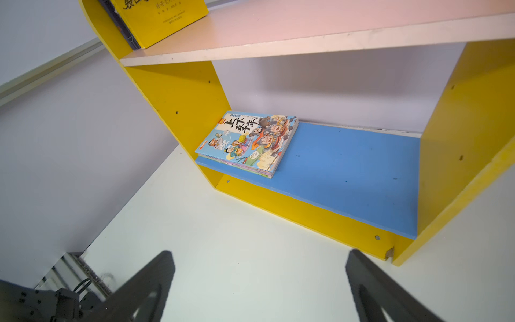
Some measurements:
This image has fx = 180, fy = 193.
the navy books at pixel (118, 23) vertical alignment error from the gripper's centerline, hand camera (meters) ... up: 0.142
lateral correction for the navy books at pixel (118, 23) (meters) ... left: 0.240
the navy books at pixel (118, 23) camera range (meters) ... 0.308
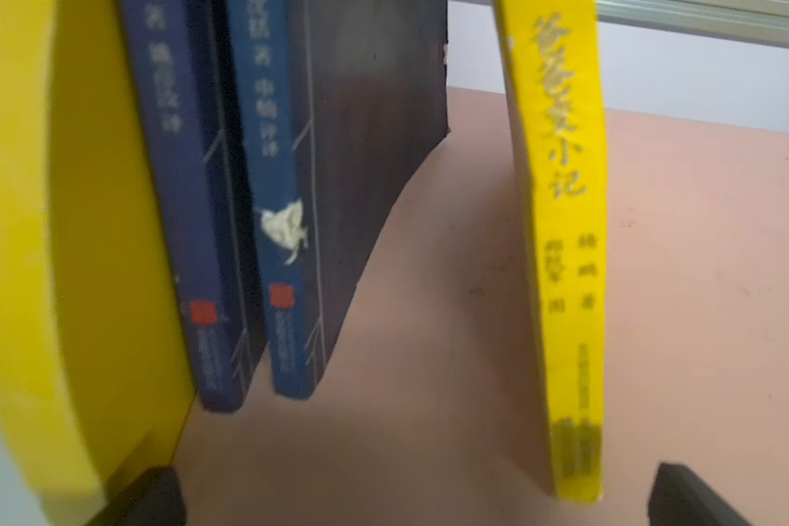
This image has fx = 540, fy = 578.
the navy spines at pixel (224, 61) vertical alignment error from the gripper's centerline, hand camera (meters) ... up: 0.067
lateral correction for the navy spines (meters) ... left: 0.030
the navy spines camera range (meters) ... 0.085
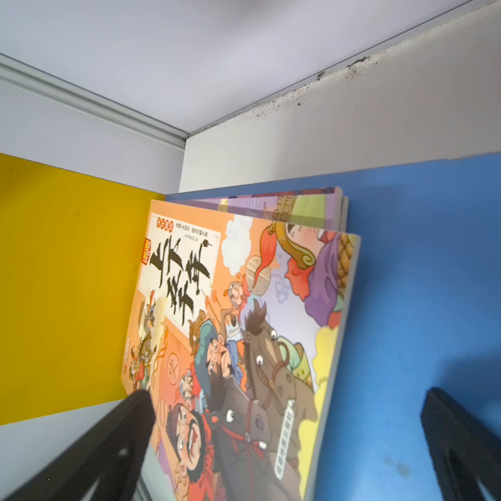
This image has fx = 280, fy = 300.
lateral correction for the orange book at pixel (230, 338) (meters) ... left: 0.030
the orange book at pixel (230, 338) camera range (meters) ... 0.153
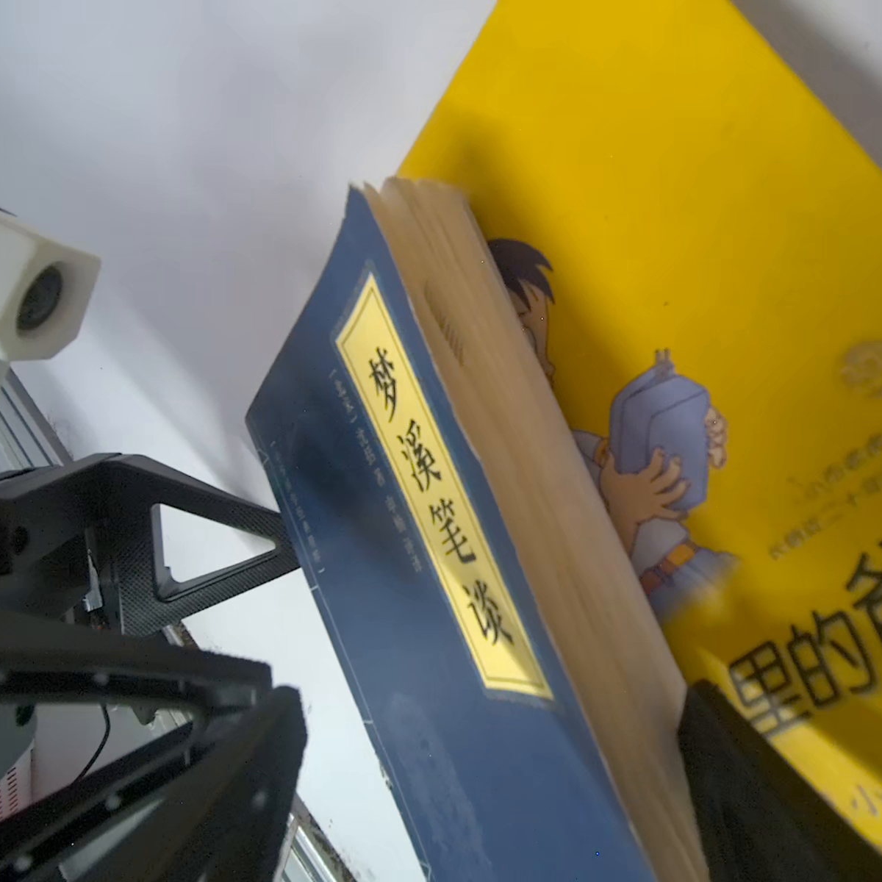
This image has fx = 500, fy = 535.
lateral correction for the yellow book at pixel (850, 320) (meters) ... right: 0.061
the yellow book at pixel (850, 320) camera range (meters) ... 0.083
